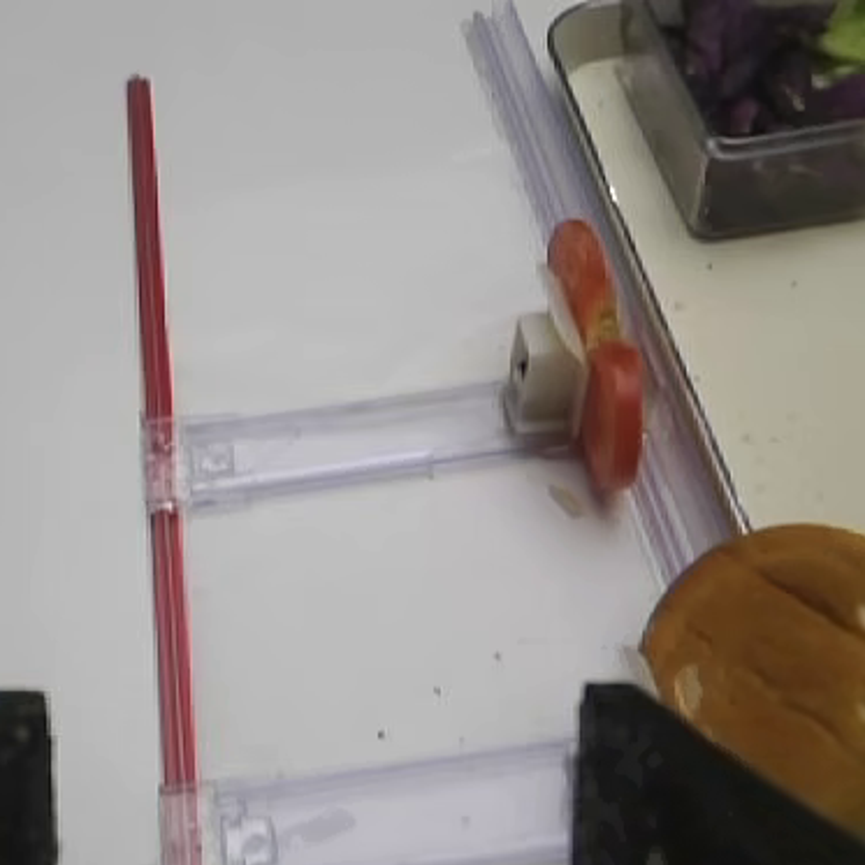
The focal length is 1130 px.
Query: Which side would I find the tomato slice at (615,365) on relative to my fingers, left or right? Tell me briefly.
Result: I'm going with right.
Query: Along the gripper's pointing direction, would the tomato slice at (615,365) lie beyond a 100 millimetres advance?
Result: yes
